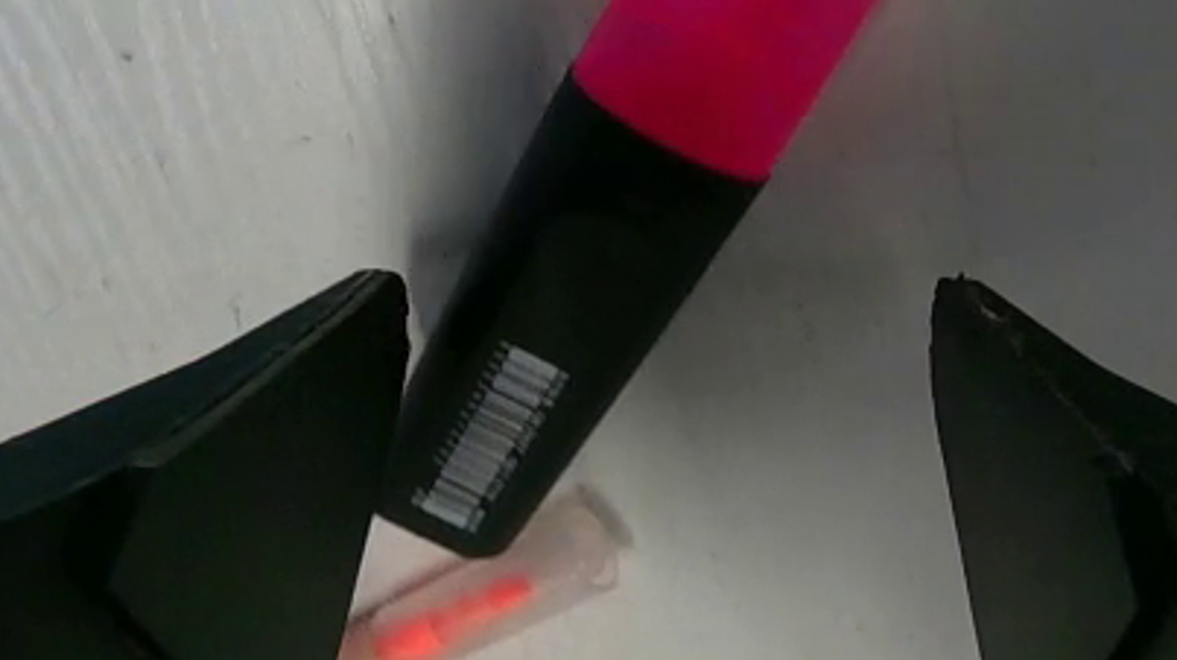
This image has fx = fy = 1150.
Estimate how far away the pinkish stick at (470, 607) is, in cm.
17.2
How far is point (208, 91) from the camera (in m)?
0.151
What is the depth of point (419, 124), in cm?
15.1
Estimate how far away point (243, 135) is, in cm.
15.3
